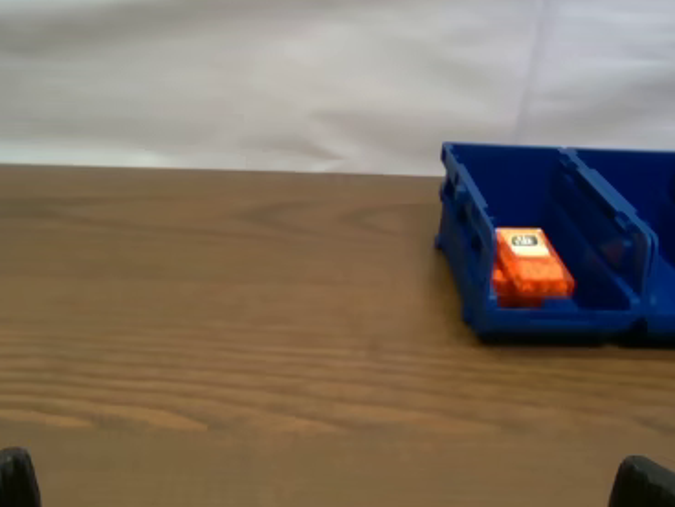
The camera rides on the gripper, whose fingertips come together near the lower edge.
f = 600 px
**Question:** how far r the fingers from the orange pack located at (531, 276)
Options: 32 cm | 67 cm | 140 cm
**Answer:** 32 cm

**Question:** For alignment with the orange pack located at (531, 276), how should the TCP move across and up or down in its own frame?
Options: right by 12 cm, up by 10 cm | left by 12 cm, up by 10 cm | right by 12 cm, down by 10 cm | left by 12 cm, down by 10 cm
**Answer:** right by 12 cm, down by 10 cm

